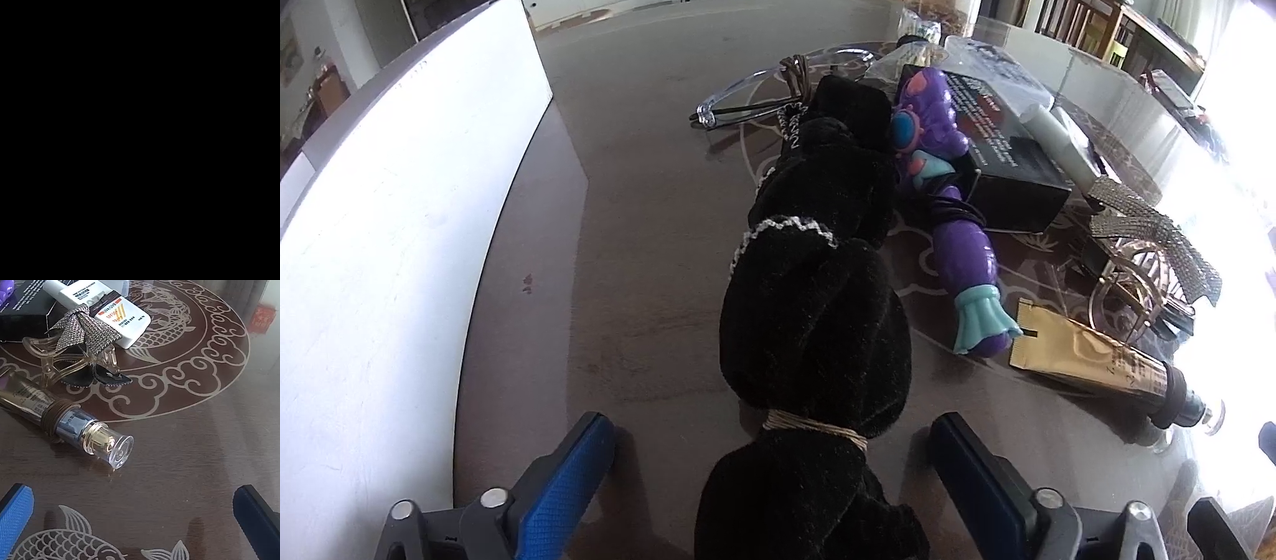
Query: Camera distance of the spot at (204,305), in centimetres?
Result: approx. 31.1 cm
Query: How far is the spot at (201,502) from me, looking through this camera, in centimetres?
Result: approx. 15.1 cm
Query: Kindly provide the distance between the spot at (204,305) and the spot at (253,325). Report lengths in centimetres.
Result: approx. 7.9 cm
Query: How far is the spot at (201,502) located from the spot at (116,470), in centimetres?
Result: approx. 6.2 cm
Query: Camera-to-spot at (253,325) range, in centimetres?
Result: approx. 30.0 cm
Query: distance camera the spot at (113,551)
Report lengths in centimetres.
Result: approx. 12.7 cm
